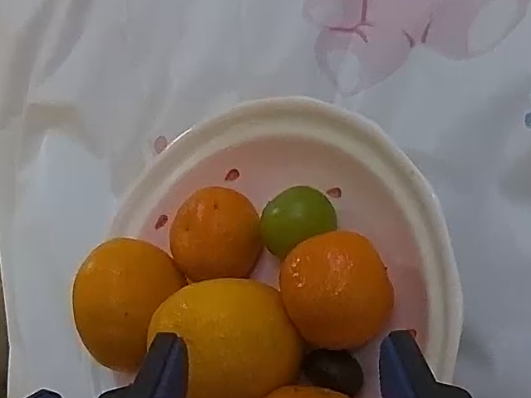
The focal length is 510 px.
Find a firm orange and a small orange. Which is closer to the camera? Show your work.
Firm orange: at (119, 287), depth ~ 20.9 cm
Small orange: at (336, 287), depth ~ 17.0 cm
Comparison: 17.0 < 20.9
Closer: small orange
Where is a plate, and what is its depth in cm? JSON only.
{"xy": [262, 148], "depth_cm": 23.3}
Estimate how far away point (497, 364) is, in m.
0.16
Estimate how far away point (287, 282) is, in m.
0.18
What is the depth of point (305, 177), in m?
0.22
